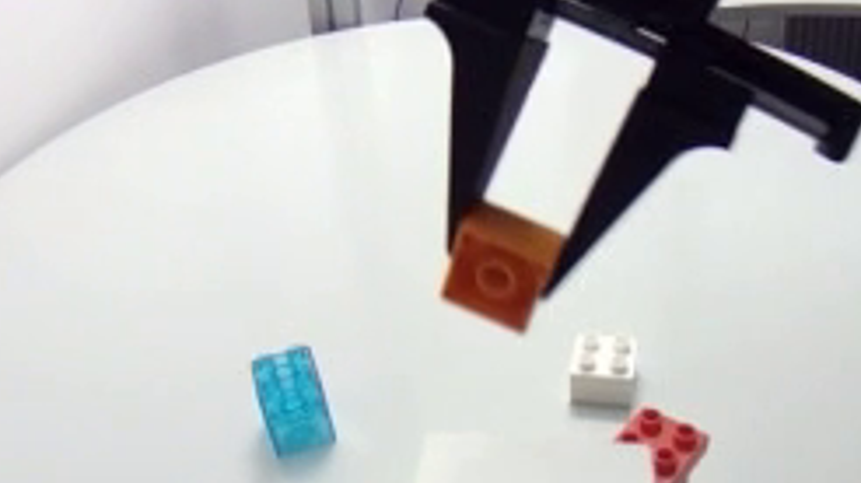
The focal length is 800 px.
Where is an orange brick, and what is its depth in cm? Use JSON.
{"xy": [502, 246], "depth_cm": 24.1}
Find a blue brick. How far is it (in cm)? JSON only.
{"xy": [292, 397], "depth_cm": 36.3}
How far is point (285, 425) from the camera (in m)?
0.369
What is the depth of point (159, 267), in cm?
53.1
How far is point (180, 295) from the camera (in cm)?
50.1
